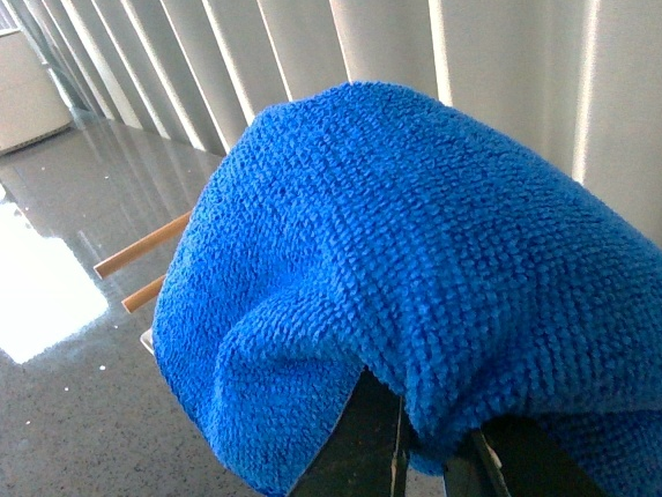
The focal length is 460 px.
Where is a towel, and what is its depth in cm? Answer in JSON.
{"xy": [376, 231], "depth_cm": 7.6}
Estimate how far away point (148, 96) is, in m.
1.074
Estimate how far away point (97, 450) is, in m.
0.441
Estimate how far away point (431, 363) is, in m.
0.066
